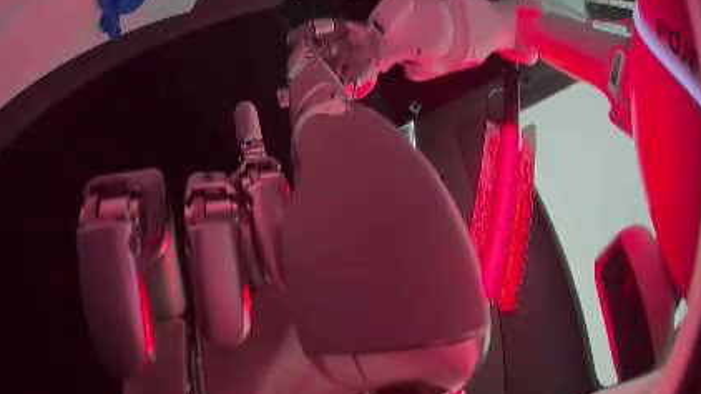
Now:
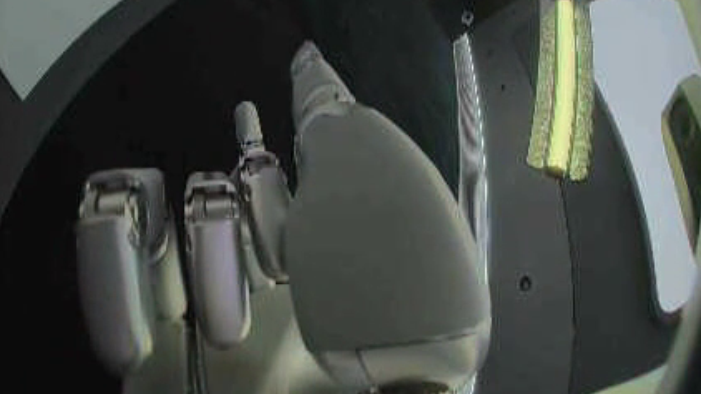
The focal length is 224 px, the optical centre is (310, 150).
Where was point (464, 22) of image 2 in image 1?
[411, 110]
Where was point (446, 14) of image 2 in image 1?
[394, 101]
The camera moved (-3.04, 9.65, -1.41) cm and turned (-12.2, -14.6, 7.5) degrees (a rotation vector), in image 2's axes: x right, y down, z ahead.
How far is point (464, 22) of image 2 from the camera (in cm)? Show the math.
Same point in image 1: (411, 110)
Lens distortion: too large to triangulate
Depth ≈ 210.0 cm
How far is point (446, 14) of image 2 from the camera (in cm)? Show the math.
Same point in image 1: (394, 101)
Lens distortion: too large to triangulate
Depth ≈ 215.4 cm
